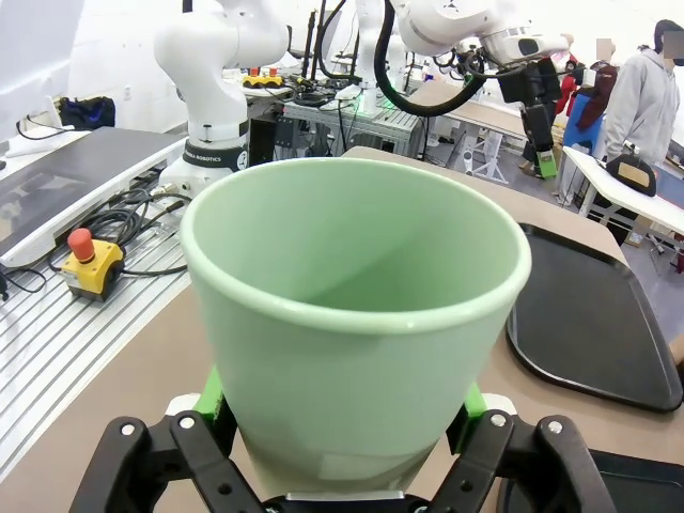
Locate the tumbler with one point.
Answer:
(353,310)

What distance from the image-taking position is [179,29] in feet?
1.600

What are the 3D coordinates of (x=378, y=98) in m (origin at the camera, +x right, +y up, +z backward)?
(0.158, 0.735, -1.597)

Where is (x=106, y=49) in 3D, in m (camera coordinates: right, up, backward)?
(-1.702, 1.552, -2.092)

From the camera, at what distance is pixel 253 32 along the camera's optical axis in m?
0.551

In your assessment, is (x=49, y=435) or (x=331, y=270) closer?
(x=331, y=270)

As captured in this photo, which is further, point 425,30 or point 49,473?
point 425,30

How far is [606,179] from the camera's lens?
1.079 m

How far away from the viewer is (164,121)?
2962 millimetres

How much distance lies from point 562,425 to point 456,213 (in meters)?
0.067

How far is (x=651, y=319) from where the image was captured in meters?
0.439

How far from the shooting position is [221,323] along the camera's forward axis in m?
0.069

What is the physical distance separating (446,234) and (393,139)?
1501mm

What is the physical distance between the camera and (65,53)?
2.899 ft

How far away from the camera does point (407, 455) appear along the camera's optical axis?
0.291 ft

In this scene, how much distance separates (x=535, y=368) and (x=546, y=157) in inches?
11.66

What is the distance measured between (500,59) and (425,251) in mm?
473
